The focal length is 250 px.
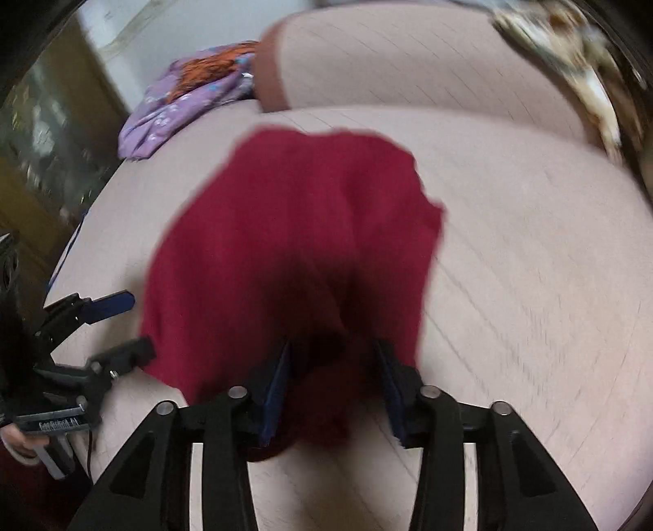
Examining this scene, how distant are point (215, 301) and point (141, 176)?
0.491 m

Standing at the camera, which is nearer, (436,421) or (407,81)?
(436,421)

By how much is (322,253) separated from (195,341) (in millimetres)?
94

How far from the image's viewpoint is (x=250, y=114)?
424 millimetres

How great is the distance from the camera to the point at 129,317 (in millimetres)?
209

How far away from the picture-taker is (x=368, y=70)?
312mm

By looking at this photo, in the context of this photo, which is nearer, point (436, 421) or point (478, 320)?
point (436, 421)

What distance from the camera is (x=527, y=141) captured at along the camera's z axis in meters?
0.235

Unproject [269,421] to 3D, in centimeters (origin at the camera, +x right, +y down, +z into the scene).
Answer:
(-2.0, 4.7, 7.2)

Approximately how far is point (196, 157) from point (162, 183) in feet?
0.249

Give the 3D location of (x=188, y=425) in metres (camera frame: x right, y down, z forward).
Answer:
(-0.047, 0.048, 0.063)

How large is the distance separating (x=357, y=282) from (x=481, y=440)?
108 millimetres

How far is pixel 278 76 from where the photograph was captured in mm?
356

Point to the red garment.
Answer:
[285, 228]

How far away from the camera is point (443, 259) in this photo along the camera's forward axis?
17.6 cm

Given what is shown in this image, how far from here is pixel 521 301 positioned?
0.476ft

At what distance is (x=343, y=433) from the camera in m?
0.130

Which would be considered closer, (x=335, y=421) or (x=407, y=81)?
(x=335, y=421)
